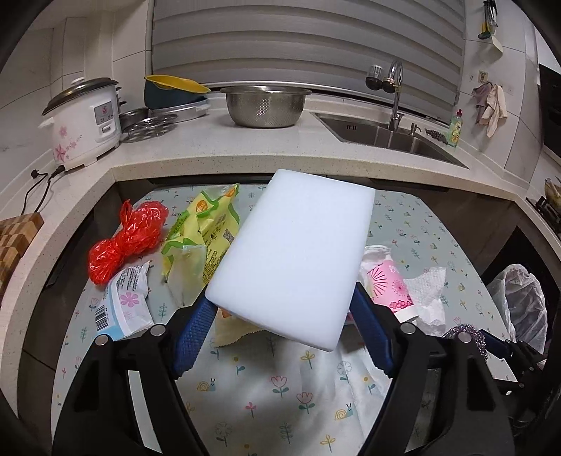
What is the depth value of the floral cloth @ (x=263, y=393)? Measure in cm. ~16.2 centimetres
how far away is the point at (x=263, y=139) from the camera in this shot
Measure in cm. ~48.3 centimetres
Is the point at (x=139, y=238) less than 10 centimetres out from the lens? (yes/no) no
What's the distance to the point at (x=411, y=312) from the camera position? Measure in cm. ~15.9 centimetres
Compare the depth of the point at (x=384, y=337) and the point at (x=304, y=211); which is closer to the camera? the point at (x=384, y=337)
